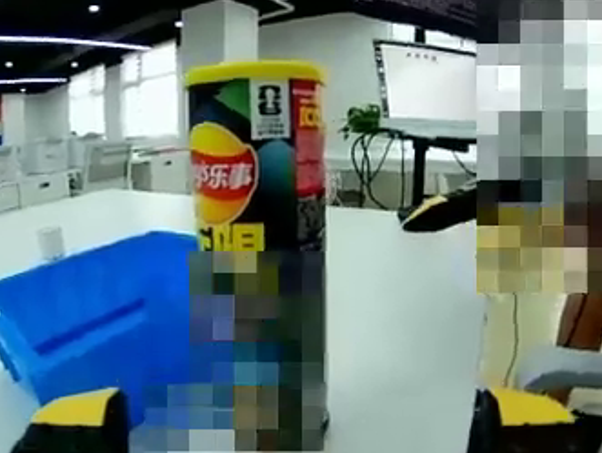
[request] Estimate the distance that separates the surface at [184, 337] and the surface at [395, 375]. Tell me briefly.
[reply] Best guess: 157mm.
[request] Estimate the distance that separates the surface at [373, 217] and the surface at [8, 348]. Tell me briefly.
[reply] Best guess: 683mm.
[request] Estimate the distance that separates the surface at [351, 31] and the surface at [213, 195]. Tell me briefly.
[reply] Best guess: 5242mm.
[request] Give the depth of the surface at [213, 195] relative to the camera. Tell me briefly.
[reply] It's 158mm away.
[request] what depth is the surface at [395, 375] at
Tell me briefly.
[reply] Roughly 269mm.
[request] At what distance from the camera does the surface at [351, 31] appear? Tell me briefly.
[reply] That's 4653mm.
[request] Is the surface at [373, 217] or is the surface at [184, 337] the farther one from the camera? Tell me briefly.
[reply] The surface at [373, 217] is deeper.
